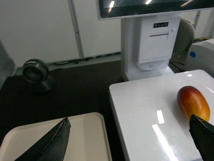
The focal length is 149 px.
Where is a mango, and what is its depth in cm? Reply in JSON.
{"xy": [193, 102], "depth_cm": 35.2}
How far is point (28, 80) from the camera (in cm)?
56.8
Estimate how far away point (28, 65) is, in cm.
53.6
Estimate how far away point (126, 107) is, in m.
0.414
